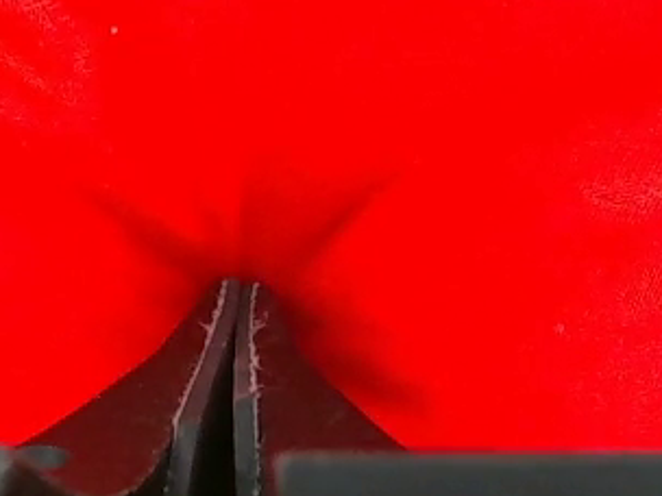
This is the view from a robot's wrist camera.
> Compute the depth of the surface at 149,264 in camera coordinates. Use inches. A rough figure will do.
Somewhere near 5 in.
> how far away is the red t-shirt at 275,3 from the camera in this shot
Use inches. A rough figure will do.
Roughly 5 in from the viewpoint.
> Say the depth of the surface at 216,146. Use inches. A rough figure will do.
5 in.
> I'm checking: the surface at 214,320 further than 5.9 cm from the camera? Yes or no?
Yes
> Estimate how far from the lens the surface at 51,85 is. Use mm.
128 mm from the camera.
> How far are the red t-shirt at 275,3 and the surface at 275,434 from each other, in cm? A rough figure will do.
About 7 cm apart.
